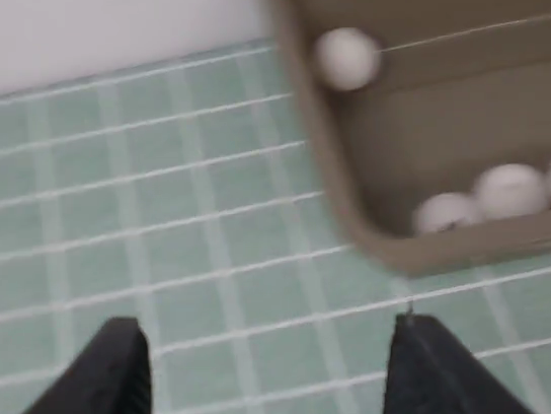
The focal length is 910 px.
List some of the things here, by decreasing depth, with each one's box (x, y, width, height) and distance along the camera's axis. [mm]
white ball: [314, 27, 67, 64]; 537 mm
white ball: [473, 164, 77, 55]; 478 mm
white ball: [412, 193, 71, 42]; 475 mm

